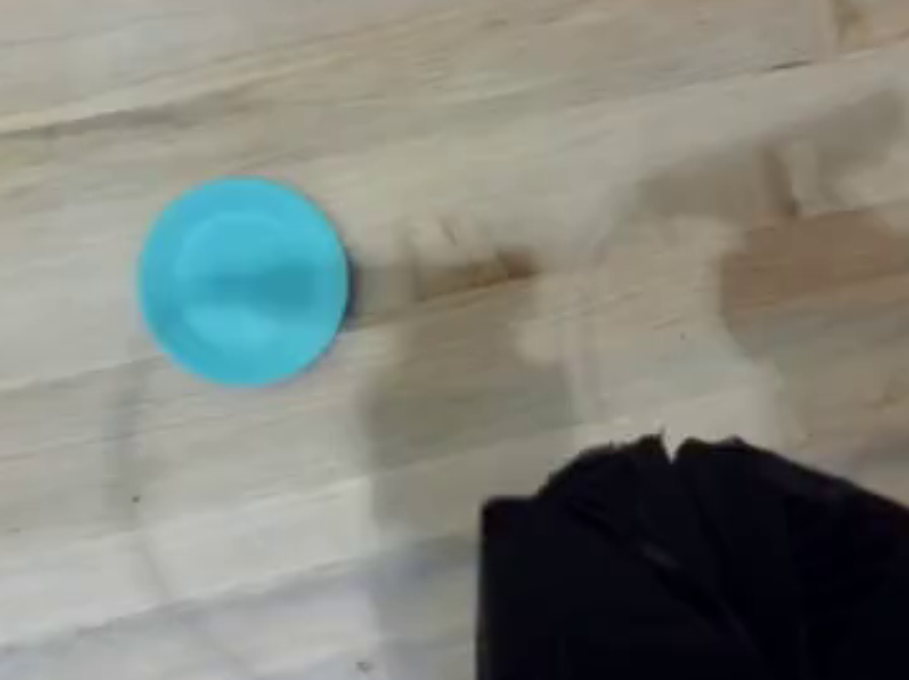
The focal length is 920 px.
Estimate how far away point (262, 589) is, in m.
0.532
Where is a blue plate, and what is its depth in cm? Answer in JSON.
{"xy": [245, 265], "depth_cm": 51.9}
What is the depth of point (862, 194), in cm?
55.9
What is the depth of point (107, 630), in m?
0.523
